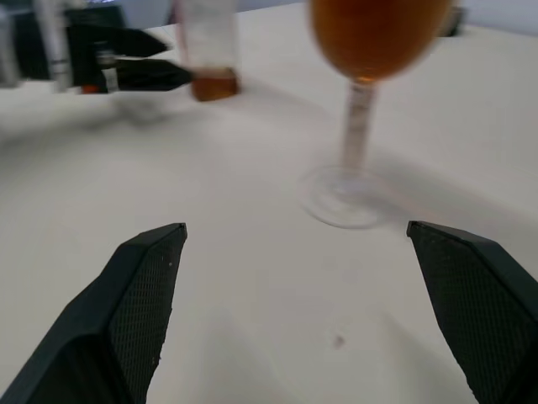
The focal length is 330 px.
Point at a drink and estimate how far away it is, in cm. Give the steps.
Location: (212, 84)
Edge pixels: (191, 86), (237, 81)
Span in pixels = sqrt((237 - 191)^2 + (86 - 81)^2) = 46 px
Physical span: about 5.2 cm
Distance from the camera = focal length * physical span / span in pixels = 330 * 5.2 / 46 = 37.3 cm
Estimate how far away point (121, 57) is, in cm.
30.1
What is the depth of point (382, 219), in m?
0.214
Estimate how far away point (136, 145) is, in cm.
29.0
